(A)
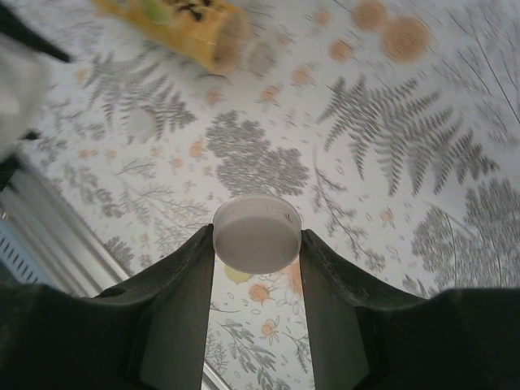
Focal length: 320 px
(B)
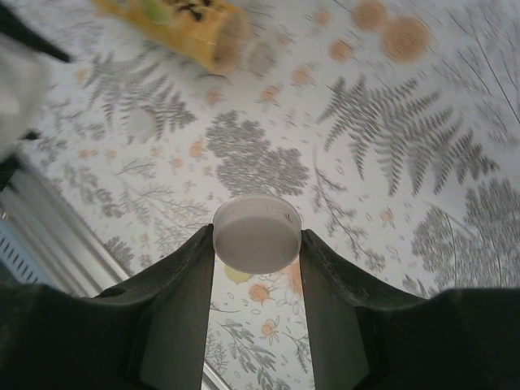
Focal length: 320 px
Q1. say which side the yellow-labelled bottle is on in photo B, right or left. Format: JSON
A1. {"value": "left"}

